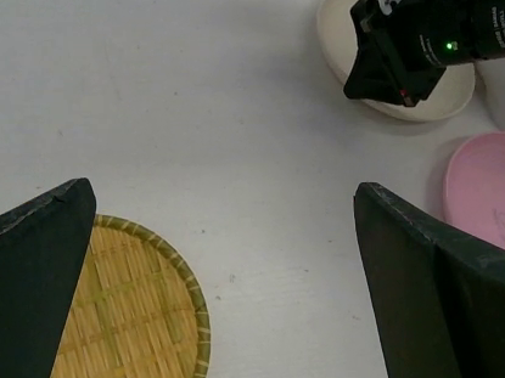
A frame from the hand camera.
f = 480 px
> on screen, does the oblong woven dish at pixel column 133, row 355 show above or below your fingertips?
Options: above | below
below
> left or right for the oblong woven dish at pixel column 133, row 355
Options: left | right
left
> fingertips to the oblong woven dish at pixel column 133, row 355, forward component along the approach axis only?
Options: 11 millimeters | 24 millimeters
11 millimeters
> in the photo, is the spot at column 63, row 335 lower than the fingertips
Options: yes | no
yes
